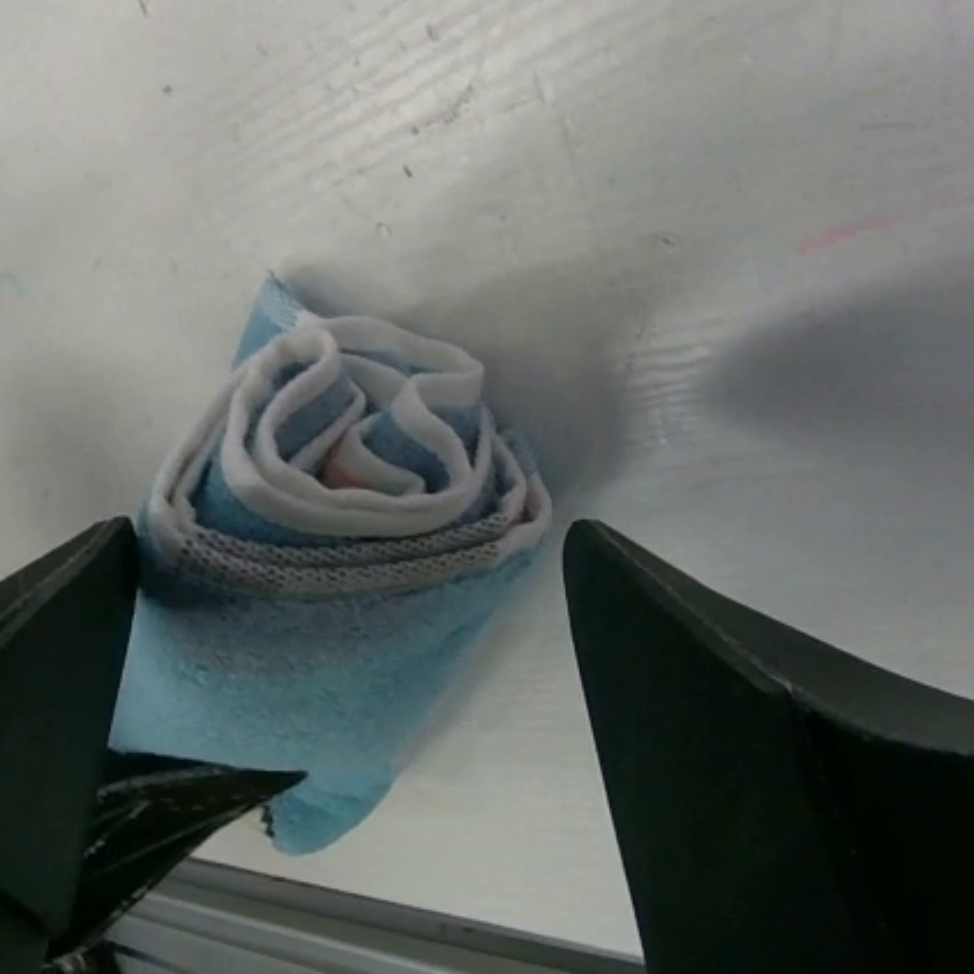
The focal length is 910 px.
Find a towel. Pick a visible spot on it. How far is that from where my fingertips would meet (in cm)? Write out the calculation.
Where the fingertips would meet: at (349, 544), depth ≈ 14.9 cm
Towel: at (347, 513), depth ≈ 14.2 cm
Ahead = object depth − fingertip depth = 14.2 − 14.9 = -0.7 cm
Right of the fingertips ≈ 0.0 cm
Down from the fingertips ≈ -0.6 cm
Straight-line distance = √(ahead² + right² + down²) = √((-0.7)² + 0.0² + (-0.6)²) = 0.9 cm
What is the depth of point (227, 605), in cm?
14.5
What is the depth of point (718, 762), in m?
0.088
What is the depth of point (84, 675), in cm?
12.1
